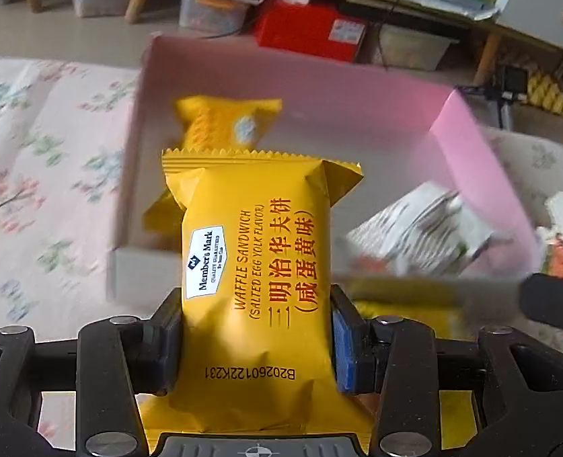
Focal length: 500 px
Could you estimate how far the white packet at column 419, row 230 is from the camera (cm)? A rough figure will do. I'd say 27 centimetres.
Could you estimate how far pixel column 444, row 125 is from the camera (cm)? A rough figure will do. I'd say 40 centimetres.
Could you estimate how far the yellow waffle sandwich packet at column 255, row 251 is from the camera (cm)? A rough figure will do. I'd say 13 centimetres.
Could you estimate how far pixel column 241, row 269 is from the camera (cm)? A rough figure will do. I'd say 13 centimetres.
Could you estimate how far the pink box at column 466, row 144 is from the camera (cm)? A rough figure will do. I'd say 37 centimetres.
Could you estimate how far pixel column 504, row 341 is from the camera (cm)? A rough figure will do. I'd say 9 centimetres.
